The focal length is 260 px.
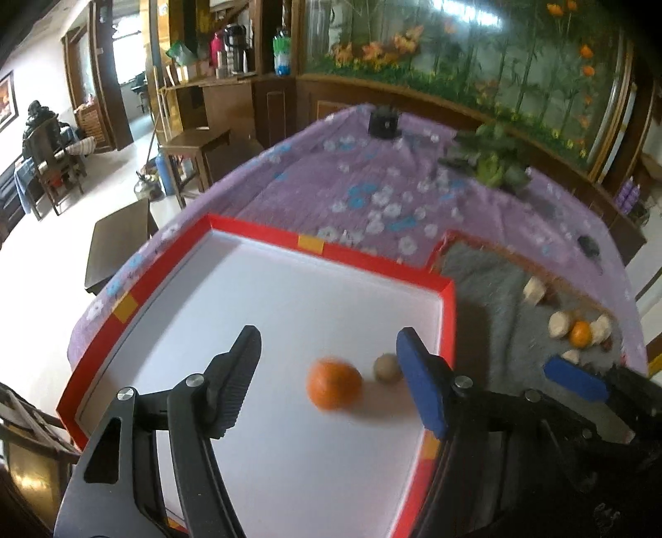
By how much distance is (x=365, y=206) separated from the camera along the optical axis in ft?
1.050

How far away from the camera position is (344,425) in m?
0.149

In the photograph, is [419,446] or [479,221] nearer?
[419,446]

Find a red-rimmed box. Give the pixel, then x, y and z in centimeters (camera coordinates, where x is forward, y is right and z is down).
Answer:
(327, 248), at (23.4, 0.0, -2.0)

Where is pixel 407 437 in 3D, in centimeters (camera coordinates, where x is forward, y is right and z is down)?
(14.3, 5.5, 11.5)

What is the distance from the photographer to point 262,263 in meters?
0.241

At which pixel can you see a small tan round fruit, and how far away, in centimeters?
(388, 367), 16.6 centimeters

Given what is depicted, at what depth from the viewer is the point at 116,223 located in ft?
2.213

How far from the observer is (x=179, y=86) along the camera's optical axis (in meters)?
1.196

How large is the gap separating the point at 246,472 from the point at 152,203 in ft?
6.409

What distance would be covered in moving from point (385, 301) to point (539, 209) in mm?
444

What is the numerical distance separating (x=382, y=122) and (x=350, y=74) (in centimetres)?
96.3

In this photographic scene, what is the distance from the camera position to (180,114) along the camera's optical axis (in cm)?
145.8

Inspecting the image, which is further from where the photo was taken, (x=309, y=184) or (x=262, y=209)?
(x=309, y=184)

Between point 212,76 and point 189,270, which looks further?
point 212,76

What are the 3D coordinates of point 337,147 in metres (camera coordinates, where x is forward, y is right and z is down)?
(0.424, 0.018, -0.221)

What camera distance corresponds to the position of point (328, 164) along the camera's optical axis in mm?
383

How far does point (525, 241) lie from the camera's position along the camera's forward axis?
1.000 ft

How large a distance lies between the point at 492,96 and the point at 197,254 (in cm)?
145.2
